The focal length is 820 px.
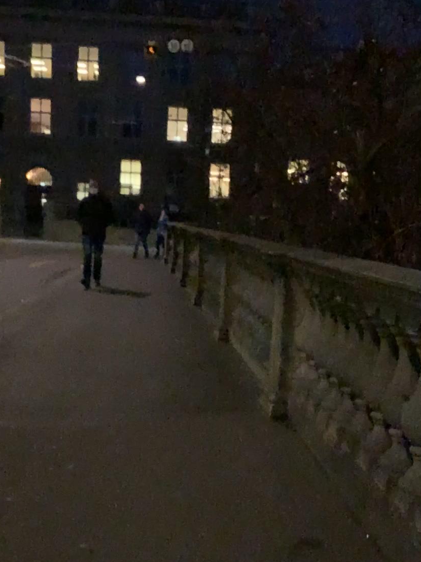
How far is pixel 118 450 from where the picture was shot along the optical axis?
4.34 m

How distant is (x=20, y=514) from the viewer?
340cm

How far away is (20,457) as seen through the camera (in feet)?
13.7

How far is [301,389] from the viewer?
4.81m

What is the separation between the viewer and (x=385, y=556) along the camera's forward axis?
119 inches

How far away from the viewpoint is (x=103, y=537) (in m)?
3.19

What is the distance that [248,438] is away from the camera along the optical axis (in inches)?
181

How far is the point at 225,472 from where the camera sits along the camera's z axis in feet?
13.2
